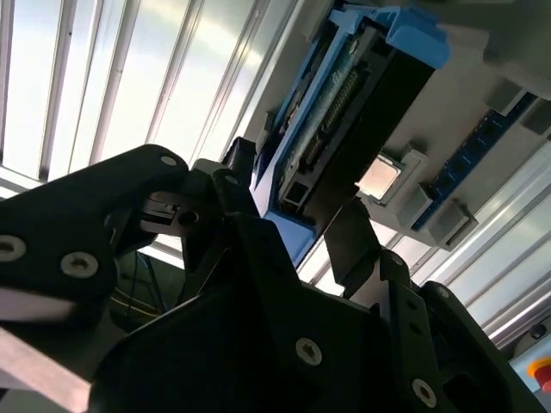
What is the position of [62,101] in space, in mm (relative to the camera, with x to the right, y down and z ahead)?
(-171, -83, 273)

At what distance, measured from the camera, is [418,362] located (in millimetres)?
74

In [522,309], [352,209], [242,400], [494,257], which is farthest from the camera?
[522,309]

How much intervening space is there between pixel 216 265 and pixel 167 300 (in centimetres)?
155.8

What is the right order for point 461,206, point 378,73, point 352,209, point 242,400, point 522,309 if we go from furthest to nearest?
1. point 522,309
2. point 461,206
3. point 352,209
4. point 378,73
5. point 242,400

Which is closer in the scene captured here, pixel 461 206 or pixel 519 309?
pixel 461 206

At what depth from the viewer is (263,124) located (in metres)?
0.263

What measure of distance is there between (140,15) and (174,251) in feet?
0.699

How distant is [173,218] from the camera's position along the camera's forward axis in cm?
10.2

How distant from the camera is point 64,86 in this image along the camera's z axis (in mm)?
267

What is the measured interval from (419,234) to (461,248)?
53 mm

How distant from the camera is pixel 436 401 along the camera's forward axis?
2.64 inches

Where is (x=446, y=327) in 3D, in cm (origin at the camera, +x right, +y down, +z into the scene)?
(5.2, 3.7, 10.3)

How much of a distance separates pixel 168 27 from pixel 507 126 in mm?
244

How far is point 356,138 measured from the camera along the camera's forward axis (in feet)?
0.373

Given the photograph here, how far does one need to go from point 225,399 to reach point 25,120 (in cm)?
31.8

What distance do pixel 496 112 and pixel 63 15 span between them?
0.316 metres

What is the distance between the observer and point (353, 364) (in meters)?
0.075

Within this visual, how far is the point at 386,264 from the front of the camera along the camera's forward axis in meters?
0.115

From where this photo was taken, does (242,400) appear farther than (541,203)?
No

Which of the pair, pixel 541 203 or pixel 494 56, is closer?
pixel 494 56

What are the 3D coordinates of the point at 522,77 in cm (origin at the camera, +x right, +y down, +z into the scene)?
(8.2, -4.2, 11.1)

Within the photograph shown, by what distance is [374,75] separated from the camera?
10.3cm
